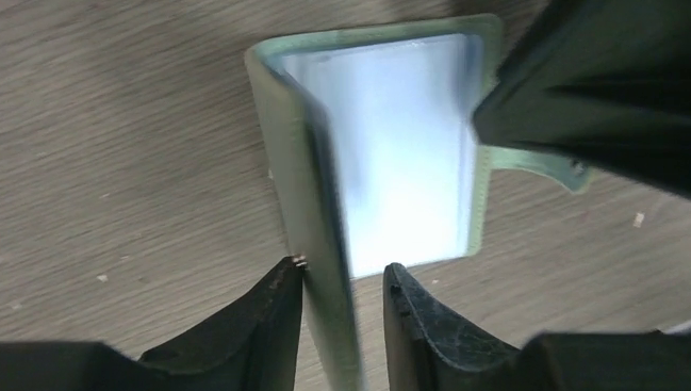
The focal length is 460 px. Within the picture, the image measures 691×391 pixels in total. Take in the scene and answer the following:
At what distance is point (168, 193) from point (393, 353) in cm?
10.8

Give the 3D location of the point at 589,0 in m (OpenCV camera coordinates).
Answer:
(0.052, -0.042, 0.099)

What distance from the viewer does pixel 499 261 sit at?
22.3cm

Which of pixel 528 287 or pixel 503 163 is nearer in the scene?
pixel 503 163

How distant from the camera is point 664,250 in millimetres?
246

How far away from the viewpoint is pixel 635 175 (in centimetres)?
12.1

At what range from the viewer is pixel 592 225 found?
225 mm

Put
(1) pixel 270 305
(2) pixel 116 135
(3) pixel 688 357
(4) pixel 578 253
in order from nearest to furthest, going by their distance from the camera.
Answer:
(3) pixel 688 357, (1) pixel 270 305, (2) pixel 116 135, (4) pixel 578 253

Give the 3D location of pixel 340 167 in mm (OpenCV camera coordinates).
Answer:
(-2, -10, 176)

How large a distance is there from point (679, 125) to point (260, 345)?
0.360 ft

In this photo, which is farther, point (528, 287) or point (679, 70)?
point (528, 287)

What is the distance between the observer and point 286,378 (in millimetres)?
106

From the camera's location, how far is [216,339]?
0.08 meters

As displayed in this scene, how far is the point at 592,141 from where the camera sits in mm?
130

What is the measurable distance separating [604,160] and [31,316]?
0.21m

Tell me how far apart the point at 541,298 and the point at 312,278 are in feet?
0.50

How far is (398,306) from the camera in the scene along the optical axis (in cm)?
10.0

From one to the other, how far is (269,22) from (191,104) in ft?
0.12

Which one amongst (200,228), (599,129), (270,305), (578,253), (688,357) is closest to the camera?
(688,357)

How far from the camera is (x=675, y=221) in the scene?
0.24 m

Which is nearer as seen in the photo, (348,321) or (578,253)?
(348,321)

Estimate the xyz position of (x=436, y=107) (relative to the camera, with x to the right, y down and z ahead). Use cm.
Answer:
(3.4, -3.3, 17.4)

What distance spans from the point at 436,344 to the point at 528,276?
175 mm
